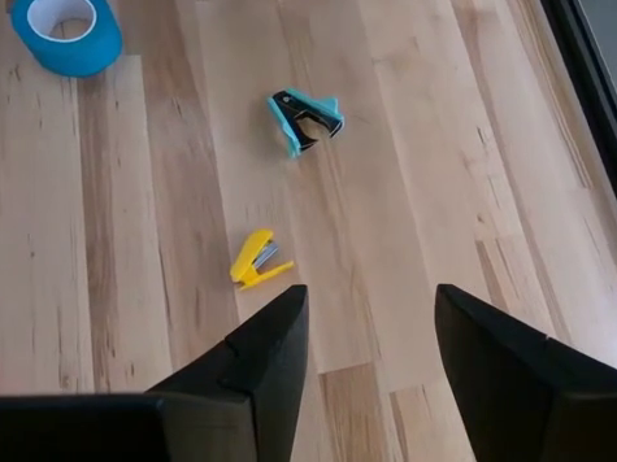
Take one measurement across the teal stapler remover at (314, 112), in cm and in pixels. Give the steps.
Real span ~ 4.6 cm
Edge pixels: (279, 127), (338, 102)
Span in the image = sqrt((338 - 279)**2 + (127 - 102)**2) = 64 px
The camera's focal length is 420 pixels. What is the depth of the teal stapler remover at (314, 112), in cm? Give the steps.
Distance = focal length * real span / span in the image = 420 * 4.6 / 64 = 30.2 cm
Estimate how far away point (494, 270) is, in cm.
31.6
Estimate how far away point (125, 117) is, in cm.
29.7
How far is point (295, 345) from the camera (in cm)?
8.5
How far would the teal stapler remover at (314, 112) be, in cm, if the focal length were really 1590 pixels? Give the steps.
Distance = focal length * real span / span in the image = 1590 * 4.6 / 64 = 114.3 cm
